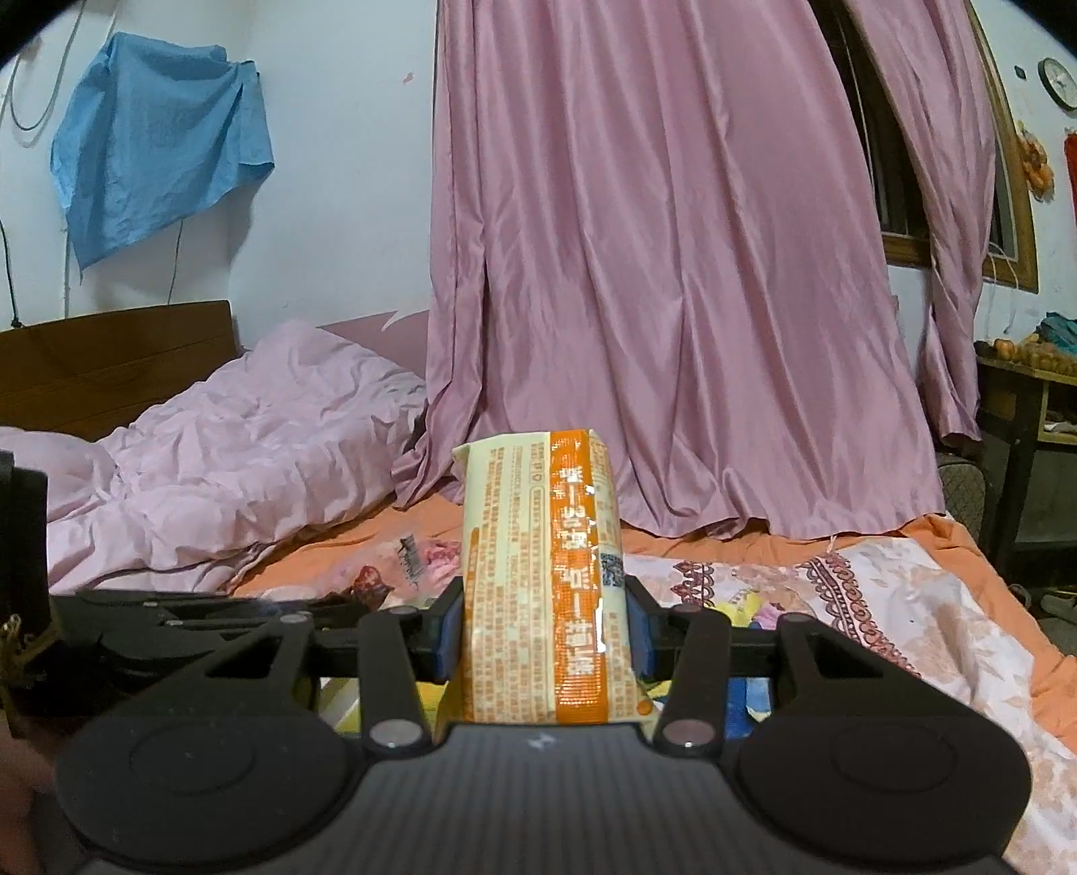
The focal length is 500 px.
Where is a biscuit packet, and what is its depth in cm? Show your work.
Location: (546, 593)
Edges: (465, 586), (623, 574)
Apparent size = √((623 − 465)² + (586 − 574)²) = 158 px
Actual size ≈ 4.2 cm
Depth = focal length × actual size / apparent size = 500 × 4.2 / 158 = 13.3 cm
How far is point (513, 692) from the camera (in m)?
0.110
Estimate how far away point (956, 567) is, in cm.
53.4
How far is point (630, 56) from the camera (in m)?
0.829
